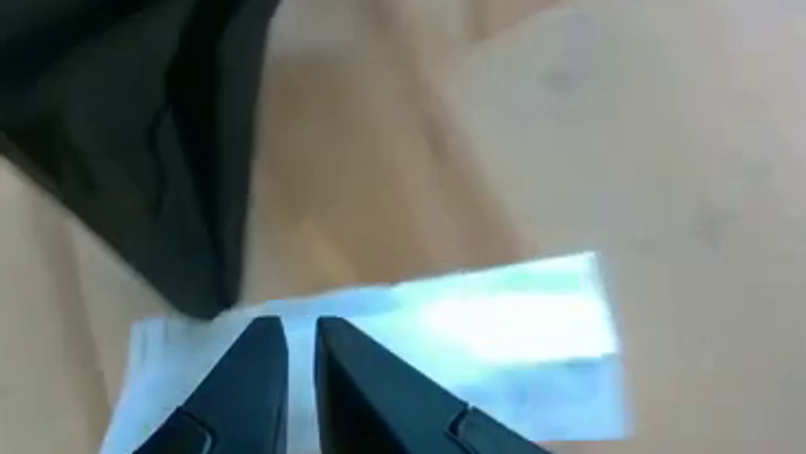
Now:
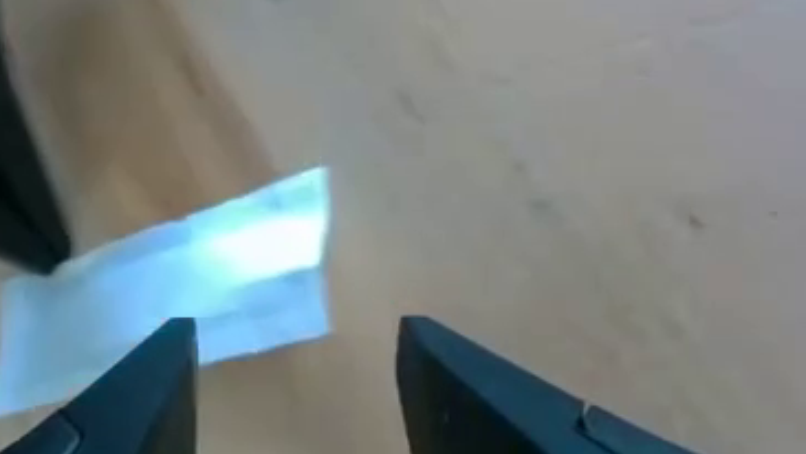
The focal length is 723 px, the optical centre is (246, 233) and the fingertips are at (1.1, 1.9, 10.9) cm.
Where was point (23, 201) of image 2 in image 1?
[222, 231]
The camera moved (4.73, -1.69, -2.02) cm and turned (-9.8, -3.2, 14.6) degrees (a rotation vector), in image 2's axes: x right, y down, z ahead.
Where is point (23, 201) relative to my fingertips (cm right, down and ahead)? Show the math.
Same point in image 1: (222, 231)
Lens distortion: small
Without the rotation = (222, 231) rotated by (9.8, 3.2, -14.6) degrees = (246, 108)
Shift in x = 246 - 23 = 223 px
Pixels from centre = 246 - 246 = 0 px
Depth = (focal length * move right - pixels from centre * move ahead) / shift = (723 * 4.73 - 0 * (-2.02)) / 223 = (3419.79 - 0) / 223 = 3419.79 / 223 = 15.3 cm
Right of the camera = (x - centre x) * depth / focal length = (23 - 246) * 15.3 / 723 = -4.7 cm
Down from the camera = (y - centre y) * depth / focal length = (201 - 233) * 15.3 / 723 = -0.7 cm
From the fingertips = (right, down, depth) - fingertips = (-4.7, -0.7, 15.3) - (1.1, 1.9, 10.9) = (-5.8, -2.6, 4.4) cm
Between the fingers? no
